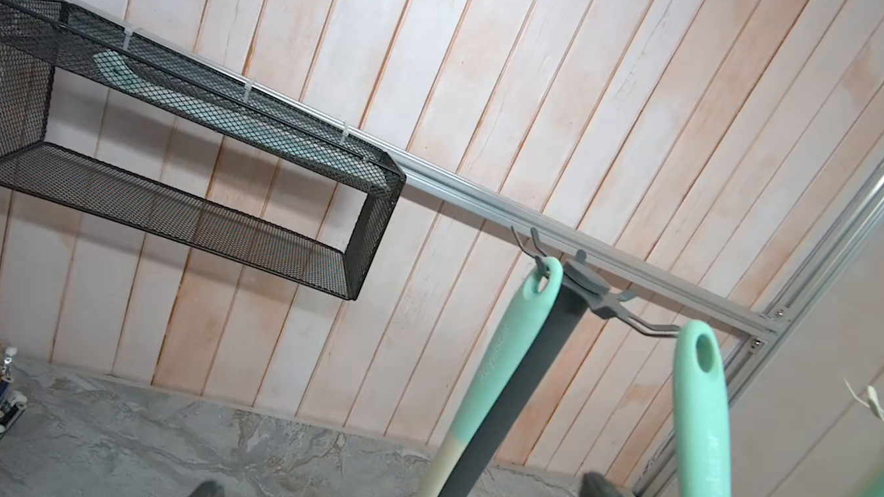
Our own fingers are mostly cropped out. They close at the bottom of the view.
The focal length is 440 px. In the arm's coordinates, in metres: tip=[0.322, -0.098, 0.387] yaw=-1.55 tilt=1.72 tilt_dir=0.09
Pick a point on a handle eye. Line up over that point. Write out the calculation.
Handle eye: at (707, 349)
Spot straight below the gripper: below the picture
Gap right in the picture ≈ 0.102 m
Gap up in the picture ≈ 0.066 m
Picture right, in the arm's axes = (cos(yaw), sin(yaw)) = (cos(-1.55), sin(-1.55)) = (0.021, -1.000)
Picture up, in the arm's axes = (-sin(yaw), cos(yaw)) = (1.000, 0.021)
Move = gap right * picture right + gap up * picture up = 0.102 * (0.021, -1.000) + 0.066 * (1.000, 0.021) = (0.068, -0.101) m
Goal = tip + move = (0.322, -0.098) + (0.068, -0.101) = (0.390, -0.199) m
Length of the move = sqrt(0.068^2 + (-0.101)^2) = 0.122 m
Lined up before moving (within 0.02 m)? 0.122 >= 0.02, so no
